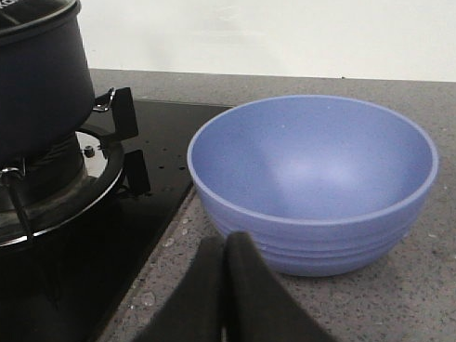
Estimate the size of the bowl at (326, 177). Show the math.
Actual size ≈ 12.3 cm
Edge pixels: (195, 185), (431, 185)
Apparent size = 431 - 195 = 236 px
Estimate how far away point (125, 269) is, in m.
0.298
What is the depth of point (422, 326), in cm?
24.7
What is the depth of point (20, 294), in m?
0.284
